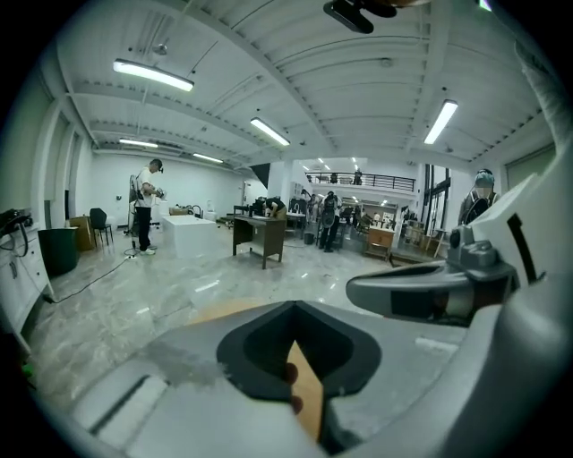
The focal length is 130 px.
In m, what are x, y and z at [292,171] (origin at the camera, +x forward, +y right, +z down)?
(4.169, 0.017, -2.068)

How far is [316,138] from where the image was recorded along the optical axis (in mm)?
2891

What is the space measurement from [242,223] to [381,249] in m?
3.353

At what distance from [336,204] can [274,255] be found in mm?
1719

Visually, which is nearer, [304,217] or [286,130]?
[286,130]

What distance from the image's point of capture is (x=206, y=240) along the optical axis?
86.29 inches

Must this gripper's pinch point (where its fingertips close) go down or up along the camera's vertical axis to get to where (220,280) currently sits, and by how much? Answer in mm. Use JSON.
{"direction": "down", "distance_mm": 512}

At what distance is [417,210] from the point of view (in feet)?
17.576

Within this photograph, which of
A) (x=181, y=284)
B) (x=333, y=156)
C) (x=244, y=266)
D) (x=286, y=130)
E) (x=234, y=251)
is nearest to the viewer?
(x=181, y=284)

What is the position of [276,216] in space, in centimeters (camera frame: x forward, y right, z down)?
(335.9, -39.0, -46.9)

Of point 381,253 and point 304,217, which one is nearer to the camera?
point 381,253

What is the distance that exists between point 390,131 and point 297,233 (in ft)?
12.121

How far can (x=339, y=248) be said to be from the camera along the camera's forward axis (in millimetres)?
3570

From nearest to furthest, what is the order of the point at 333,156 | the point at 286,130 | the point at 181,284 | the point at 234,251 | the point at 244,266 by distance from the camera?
the point at 181,284 < the point at 244,266 < the point at 234,251 < the point at 286,130 < the point at 333,156

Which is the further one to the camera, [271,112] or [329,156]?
[329,156]

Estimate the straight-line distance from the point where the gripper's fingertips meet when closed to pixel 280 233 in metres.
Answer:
2.017

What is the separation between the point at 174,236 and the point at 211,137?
313.9cm

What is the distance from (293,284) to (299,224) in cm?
294.3

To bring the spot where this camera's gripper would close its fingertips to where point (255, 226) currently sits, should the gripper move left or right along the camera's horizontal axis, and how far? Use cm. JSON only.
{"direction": "left", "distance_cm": 60.1}

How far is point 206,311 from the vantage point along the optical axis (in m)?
0.524

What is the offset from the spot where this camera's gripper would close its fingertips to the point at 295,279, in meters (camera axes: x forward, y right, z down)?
(1.677, 0.035, 0.556)

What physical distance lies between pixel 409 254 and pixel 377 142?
9.237 feet

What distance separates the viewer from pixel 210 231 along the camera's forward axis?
224.0 centimetres

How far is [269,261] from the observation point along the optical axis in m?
2.275

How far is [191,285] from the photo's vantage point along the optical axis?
1.281m

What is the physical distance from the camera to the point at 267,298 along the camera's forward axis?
1.338 meters

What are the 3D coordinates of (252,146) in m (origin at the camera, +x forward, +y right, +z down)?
(3.675, -1.201, -2.743)
